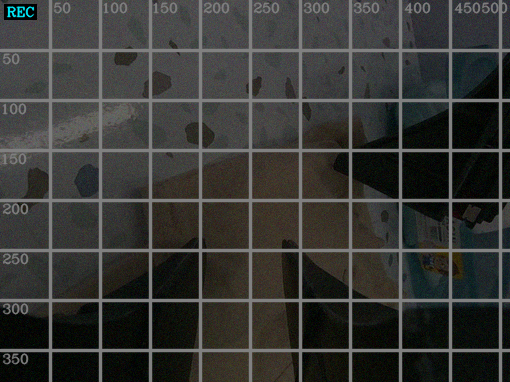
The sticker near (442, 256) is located 32 centimetres from the end effector's fingertips.
